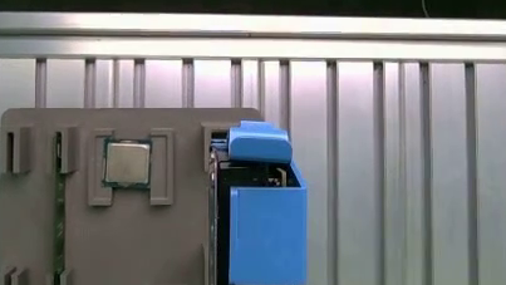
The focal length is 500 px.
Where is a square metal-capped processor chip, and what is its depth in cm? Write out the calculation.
Pixel: (127, 157)
Opposite edges: (104, 162), (149, 164)
Size in pixels = sqrt((149 - 104)**2 + (164 - 162)**2) = 45 px
Physical size ~ 3.4 cm
Depth = focal length * physical size / size in pixels = 500 * 3.4 / 45 = 37.8 cm
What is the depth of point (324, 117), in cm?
41.0
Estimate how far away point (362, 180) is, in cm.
40.9
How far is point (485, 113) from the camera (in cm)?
41.8
